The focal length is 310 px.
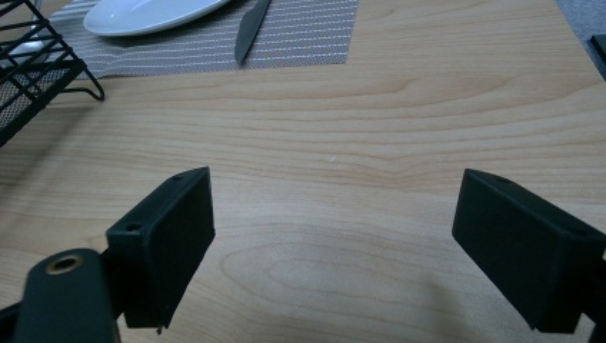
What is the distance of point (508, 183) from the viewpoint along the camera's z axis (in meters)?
0.083

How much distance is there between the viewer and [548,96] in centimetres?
15.9

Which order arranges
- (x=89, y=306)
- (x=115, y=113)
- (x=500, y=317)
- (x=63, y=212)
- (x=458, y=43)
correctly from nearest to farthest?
1. (x=89, y=306)
2. (x=500, y=317)
3. (x=63, y=212)
4. (x=458, y=43)
5. (x=115, y=113)

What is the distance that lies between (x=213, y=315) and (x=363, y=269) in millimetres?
61

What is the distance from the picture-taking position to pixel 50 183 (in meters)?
0.191

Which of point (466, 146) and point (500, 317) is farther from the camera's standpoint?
point (466, 146)

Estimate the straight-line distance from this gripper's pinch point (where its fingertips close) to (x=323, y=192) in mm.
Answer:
35

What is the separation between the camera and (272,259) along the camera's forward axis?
5.11 inches

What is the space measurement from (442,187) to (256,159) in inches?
3.69

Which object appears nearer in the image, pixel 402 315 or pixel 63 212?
pixel 402 315

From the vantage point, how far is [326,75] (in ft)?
0.685

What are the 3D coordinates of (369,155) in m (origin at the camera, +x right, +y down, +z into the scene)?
(0.034, -0.009, 0.156)

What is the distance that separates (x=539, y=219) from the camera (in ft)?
0.217

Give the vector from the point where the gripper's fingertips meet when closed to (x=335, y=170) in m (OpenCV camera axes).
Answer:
(0.008, -0.009, 0.042)

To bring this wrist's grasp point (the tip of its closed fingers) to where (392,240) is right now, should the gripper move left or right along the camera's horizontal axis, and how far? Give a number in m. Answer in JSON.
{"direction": "right", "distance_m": 0.028}

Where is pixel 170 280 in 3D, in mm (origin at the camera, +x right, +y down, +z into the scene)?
(-30, 25, 71)

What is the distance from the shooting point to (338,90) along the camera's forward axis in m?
0.195

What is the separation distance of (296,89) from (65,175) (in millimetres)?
156

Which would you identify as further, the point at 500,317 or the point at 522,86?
the point at 522,86

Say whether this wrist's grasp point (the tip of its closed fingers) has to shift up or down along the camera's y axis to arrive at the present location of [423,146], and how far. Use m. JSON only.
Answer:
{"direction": "up", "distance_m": 0.021}

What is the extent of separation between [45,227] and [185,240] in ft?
0.465

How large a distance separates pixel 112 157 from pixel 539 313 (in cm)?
21.8

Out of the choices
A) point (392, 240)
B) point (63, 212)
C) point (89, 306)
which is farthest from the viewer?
point (63, 212)

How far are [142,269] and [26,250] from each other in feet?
0.481

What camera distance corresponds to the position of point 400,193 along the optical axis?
0.138m

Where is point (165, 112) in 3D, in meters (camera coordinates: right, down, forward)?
(-0.096, -0.042, 0.217)

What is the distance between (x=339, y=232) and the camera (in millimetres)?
132
